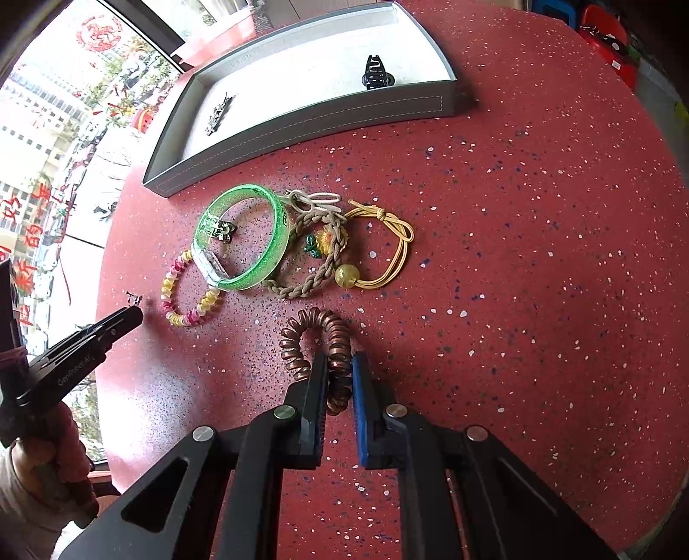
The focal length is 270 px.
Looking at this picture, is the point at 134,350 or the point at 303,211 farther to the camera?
the point at 134,350

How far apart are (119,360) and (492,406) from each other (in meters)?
0.326

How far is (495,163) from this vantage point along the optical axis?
127 mm

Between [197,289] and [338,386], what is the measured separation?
13.3 cm

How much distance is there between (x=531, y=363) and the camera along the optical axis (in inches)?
4.18

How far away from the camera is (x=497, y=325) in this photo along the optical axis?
0.116 meters

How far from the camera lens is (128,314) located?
6.75 inches

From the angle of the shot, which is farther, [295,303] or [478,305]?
[295,303]

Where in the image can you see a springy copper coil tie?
(332, 340)

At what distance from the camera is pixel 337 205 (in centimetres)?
15.3

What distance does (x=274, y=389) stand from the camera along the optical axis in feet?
0.480

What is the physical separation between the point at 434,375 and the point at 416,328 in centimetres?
2.6

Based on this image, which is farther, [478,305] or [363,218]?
[363,218]

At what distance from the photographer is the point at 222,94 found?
8.83 inches

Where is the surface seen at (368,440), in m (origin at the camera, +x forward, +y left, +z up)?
(0.069, -0.009, -0.043)

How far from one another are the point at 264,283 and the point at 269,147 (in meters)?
0.101

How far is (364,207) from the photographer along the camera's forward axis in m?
0.142

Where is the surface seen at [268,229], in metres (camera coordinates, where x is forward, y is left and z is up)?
(0.166, 0.045, 0.042)
